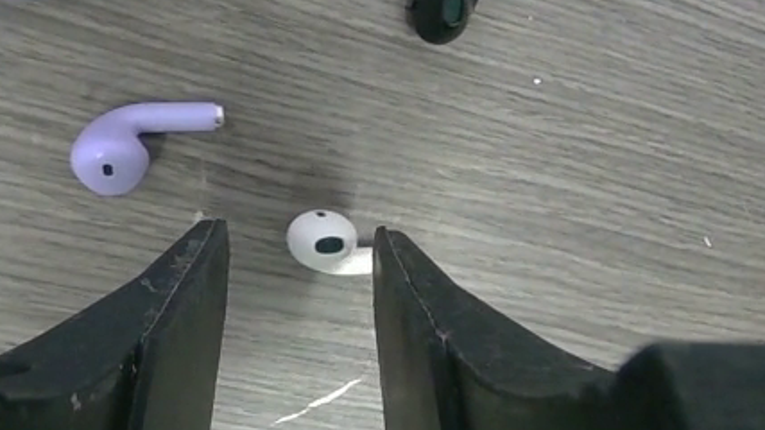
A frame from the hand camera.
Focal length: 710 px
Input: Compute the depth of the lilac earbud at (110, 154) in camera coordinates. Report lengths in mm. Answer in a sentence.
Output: The lilac earbud at (110, 154) is at a depth of 142 millimeters.
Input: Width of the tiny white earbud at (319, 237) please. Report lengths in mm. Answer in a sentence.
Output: The estimated width of the tiny white earbud at (319, 237) is 16 millimeters.
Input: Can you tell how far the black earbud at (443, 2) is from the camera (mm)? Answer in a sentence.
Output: Relative to the camera, the black earbud at (443, 2) sits at a depth of 146 millimeters.
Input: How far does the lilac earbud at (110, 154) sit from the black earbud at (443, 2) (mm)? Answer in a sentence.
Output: The 3D distance between the black earbud at (443, 2) and the lilac earbud at (110, 154) comes to 75 millimeters.
